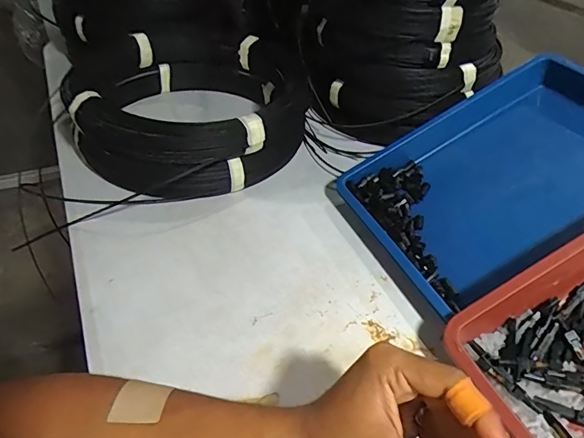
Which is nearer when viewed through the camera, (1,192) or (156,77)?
(156,77)

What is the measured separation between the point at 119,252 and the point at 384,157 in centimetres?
32.8

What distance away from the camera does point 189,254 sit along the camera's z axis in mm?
485

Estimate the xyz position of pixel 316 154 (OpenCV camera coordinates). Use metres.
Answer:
(0.035, -0.093, 0.653)

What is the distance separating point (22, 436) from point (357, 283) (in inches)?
12.19

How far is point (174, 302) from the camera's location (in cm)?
43.9

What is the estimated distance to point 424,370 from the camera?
25.1 centimetres

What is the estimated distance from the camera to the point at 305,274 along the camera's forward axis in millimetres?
476

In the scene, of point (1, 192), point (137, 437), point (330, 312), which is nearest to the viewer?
point (137, 437)

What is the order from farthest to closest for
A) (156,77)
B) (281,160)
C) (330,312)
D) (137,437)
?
(156,77) > (281,160) > (330,312) > (137,437)

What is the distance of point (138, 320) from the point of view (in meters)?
0.420

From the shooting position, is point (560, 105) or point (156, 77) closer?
point (560, 105)

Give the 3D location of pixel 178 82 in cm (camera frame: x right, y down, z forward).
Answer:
(-18.6, -22.3, 73.9)

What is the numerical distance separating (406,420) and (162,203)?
372mm

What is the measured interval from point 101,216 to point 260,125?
0.211m

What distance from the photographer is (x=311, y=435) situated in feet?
0.858

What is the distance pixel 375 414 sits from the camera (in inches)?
9.94

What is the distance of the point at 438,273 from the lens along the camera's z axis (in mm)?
467

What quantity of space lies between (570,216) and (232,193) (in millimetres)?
377

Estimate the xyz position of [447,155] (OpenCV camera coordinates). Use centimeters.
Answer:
(19.4, -7.9, 56.4)

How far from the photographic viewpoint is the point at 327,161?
65.7 centimetres

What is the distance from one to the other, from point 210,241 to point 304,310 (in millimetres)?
136

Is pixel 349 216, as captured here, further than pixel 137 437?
Yes
